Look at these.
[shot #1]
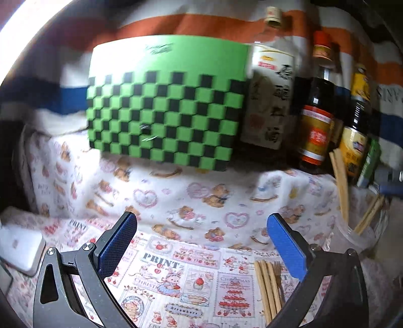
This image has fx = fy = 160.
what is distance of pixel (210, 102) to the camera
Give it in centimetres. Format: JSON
{"estimate_cm": 12.8}
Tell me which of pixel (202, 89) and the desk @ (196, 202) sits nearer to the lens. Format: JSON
{"estimate": "pixel (202, 89)"}
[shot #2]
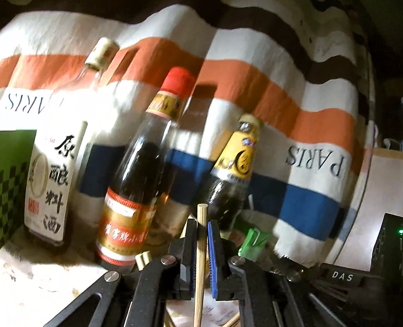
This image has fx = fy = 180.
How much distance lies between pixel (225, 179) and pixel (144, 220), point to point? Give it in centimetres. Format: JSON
{"estimate_cm": 10.1}
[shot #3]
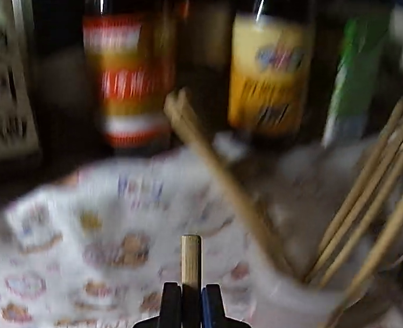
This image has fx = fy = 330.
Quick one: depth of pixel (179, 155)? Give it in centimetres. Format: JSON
{"estimate_cm": 24.7}
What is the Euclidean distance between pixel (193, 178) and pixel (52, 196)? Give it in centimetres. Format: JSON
{"estimate_cm": 9.9}
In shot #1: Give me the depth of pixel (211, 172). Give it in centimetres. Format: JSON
{"estimate_cm": 18.0}
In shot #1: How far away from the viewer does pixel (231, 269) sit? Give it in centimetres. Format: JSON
{"estimate_cm": 19.0}
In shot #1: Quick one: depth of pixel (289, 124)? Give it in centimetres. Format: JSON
{"estimate_cm": 20.9}
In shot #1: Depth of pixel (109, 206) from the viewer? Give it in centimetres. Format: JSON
{"estimate_cm": 21.4}
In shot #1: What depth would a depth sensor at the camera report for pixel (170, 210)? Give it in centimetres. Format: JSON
{"estimate_cm": 20.5}
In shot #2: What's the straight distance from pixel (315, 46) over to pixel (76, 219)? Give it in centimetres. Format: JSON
{"estimate_cm": 52.4}
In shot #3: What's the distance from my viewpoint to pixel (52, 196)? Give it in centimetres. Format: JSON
{"estimate_cm": 20.8}
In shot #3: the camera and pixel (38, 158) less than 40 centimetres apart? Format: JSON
{"estimate": true}
